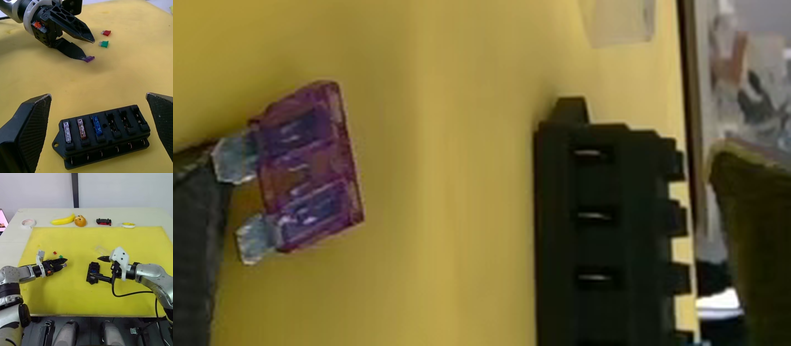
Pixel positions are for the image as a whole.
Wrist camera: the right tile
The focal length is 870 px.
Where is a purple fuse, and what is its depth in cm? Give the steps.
Pixel: (302, 196)
Endpoints: (278, 103), (306, 246)
Size in pixels = sqrt((306 - 278)^2 + (246 - 103)^2) = 146 px
Physical size: about 1.7 cm
Distance = focal length * physical size / size in pixels = 870 * 1.7 / 146 = 10.1 cm
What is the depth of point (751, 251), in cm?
9.0
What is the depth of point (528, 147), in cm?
20.8
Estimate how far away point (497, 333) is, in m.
0.179
